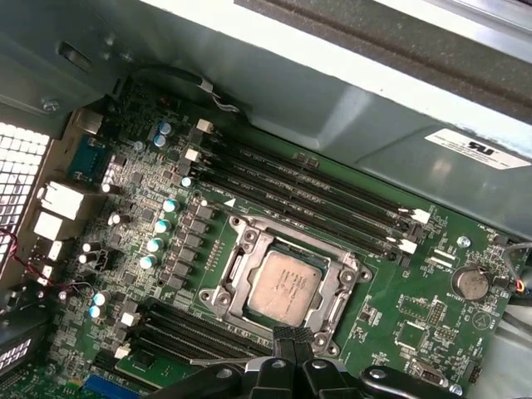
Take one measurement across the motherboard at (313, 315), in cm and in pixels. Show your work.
Real size: about 28.9 cm
Edge pixels: (75, 242), (480, 367)
Apparent size = sqrt((480 - 75)^2 + (367 - 242)^2) = 424 px
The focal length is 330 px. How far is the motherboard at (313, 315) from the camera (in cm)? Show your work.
Distance from the camera = focal length * real size / apparent size = 330 * 28.9 / 424 = 22.5 cm
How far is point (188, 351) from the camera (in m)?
0.222
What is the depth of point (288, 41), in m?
0.074
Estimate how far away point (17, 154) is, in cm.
17.2
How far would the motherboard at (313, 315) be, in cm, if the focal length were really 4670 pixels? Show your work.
Distance from the camera = focal length * real size / apparent size = 4670 * 28.9 / 424 = 318.3 cm
